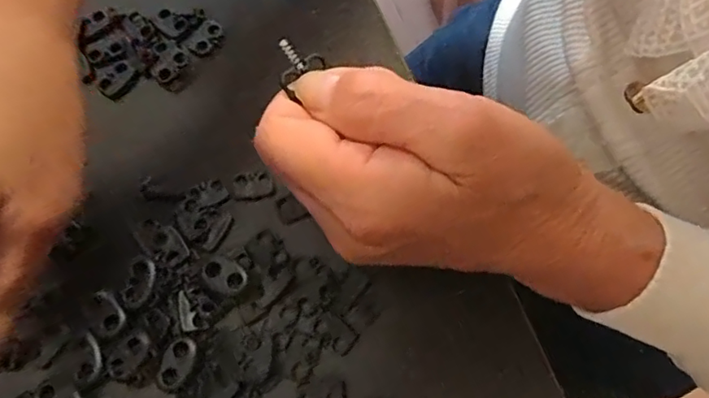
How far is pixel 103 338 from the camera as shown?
0.735ft

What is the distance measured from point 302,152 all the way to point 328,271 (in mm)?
76

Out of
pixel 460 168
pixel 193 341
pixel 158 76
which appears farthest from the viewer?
pixel 158 76

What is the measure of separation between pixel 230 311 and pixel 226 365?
0.020 meters

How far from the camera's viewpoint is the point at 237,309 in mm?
224

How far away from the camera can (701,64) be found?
17.2cm

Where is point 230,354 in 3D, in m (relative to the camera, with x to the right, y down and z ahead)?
(-0.048, 0.061, 0.219)

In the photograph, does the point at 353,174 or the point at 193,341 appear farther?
the point at 193,341

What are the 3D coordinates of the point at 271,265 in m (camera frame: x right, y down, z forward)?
(-0.034, 0.027, 0.231)

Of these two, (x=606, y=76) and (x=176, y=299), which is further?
(x=606, y=76)

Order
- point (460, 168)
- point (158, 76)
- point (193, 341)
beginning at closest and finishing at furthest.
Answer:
point (460, 168), point (193, 341), point (158, 76)

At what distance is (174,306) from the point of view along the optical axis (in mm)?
225

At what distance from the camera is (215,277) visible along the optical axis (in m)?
0.220

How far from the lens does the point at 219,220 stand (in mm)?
239

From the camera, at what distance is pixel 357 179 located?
160 mm

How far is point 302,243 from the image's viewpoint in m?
0.234

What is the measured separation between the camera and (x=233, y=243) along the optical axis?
23.5 centimetres

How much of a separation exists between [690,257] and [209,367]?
18.8cm

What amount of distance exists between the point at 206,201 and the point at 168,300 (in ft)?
0.146

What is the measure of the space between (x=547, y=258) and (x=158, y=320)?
0.152 m

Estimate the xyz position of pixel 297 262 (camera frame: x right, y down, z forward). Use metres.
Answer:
(-0.024, 0.027, 0.230)

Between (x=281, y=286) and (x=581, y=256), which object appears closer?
(x=581, y=256)
